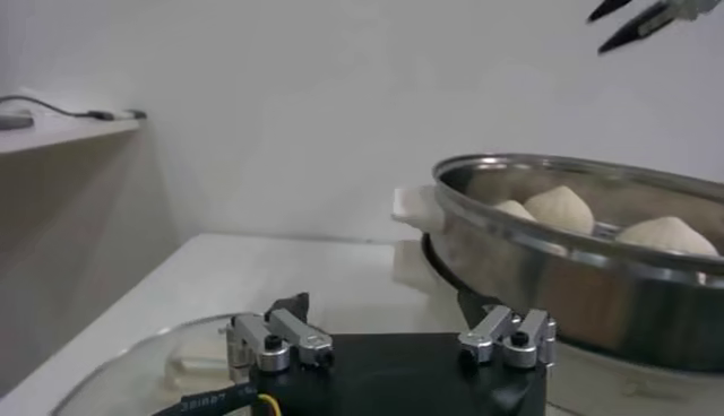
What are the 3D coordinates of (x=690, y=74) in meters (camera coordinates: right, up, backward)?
(0.514, 0.217, -0.582)

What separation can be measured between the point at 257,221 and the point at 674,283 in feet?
2.076

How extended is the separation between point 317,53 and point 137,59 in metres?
0.309

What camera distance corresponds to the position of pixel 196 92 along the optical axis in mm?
637

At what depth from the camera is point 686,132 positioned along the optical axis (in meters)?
0.612

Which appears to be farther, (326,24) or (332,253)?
(332,253)

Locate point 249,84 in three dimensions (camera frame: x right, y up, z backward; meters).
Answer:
(-0.197, 0.216, -0.628)

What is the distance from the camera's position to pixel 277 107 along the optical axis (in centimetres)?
63.9

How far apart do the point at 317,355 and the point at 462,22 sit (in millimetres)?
584

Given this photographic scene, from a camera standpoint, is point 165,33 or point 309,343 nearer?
point 309,343

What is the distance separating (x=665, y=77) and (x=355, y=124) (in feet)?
1.650

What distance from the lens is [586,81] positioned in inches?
23.47

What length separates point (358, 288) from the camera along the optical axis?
55.8 centimetres

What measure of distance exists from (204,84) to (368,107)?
11.16 inches

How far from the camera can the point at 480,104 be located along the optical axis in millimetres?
619

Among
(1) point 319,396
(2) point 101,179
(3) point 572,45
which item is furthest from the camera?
(2) point 101,179

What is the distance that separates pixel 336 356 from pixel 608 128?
65.5cm

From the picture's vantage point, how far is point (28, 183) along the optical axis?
69.4 centimetres

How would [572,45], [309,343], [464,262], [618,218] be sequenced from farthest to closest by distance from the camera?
[572,45], [618,218], [464,262], [309,343]

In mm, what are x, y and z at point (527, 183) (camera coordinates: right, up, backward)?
(188, 32, -429)

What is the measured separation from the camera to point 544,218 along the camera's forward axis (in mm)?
389

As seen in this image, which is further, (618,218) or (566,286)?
(618,218)

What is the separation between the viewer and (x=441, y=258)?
32.3 centimetres
